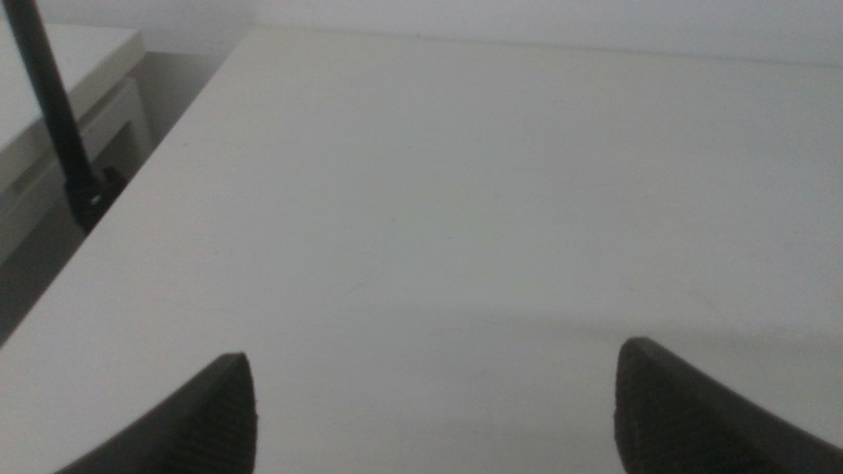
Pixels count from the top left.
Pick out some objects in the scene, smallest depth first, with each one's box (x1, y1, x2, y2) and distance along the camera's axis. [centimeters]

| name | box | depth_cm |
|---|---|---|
| white table | [0, 29, 843, 474] | 33.9 |
| black metal pole | [3, 0, 125, 232] | 39.1 |
| white table | [0, 21, 145, 262] | 50.1 |

